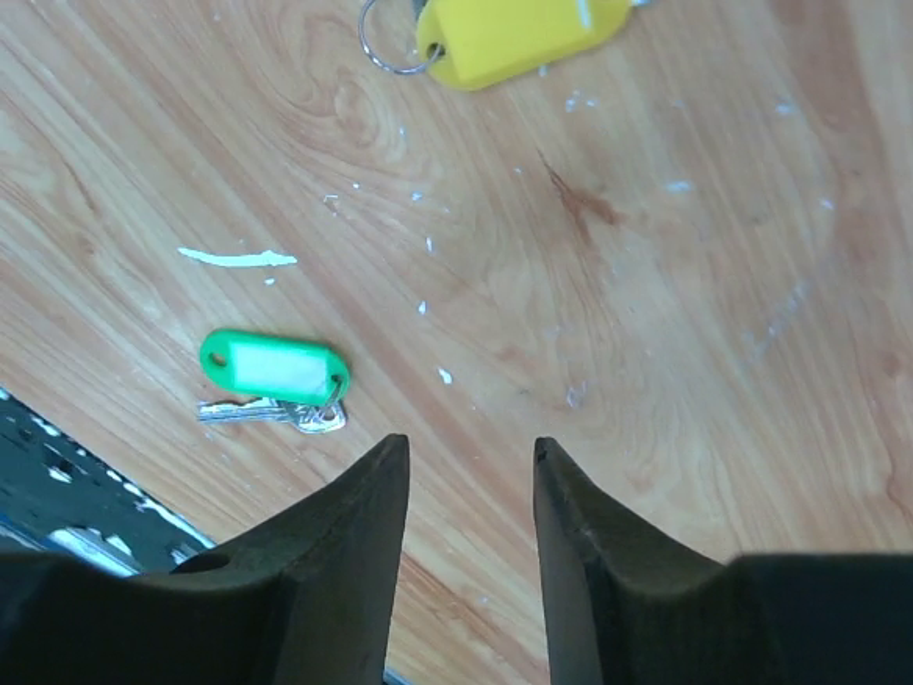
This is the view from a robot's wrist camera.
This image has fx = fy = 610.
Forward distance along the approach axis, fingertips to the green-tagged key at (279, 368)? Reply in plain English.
The along-axis distance from the fingertips to the green-tagged key at (279, 368) works out to 45 mm.
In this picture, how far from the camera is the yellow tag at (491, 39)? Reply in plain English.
From the lens, the yellow tag at (491, 39) is about 133 mm away.
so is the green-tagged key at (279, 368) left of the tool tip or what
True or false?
True.
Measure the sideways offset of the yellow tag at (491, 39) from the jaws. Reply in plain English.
For the fingers to line up with the yellow tag at (491, 39), the hand should shift 6 mm right.
